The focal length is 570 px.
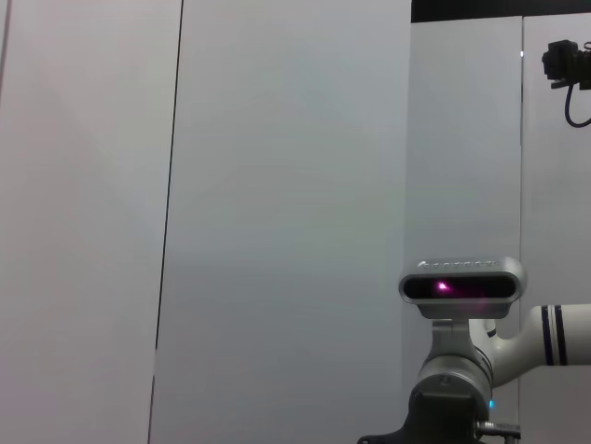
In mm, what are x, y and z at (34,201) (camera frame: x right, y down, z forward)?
(-272, -21, 593)

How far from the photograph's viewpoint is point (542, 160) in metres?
1.472

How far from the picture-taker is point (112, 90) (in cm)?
73.6

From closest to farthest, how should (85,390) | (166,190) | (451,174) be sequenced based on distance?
(85,390) < (166,190) < (451,174)

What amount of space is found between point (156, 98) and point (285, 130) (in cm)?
20.4

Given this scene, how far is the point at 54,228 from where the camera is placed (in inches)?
24.62

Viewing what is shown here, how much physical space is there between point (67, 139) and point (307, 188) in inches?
14.42

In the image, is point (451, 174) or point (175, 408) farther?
point (451, 174)

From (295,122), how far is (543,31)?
3.170 feet

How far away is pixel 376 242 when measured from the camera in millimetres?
859

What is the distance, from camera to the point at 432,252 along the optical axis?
4.884ft

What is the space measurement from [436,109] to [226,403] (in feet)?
3.409

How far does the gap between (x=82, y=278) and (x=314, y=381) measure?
0.352 metres

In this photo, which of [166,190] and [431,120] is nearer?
[166,190]

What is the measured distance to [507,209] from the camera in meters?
1.469

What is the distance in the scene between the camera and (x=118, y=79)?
752 mm

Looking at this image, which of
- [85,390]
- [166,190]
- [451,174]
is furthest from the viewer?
[451,174]

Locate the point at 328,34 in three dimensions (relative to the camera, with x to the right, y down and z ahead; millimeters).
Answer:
(55, -313, 953)

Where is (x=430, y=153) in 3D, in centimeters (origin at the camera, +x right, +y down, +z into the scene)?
(36.0, -18.3, 152.7)

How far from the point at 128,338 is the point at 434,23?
1252 millimetres

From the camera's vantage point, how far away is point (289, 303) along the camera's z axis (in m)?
0.841

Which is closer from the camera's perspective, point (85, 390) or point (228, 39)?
point (85, 390)

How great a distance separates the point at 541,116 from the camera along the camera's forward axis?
1.491 metres
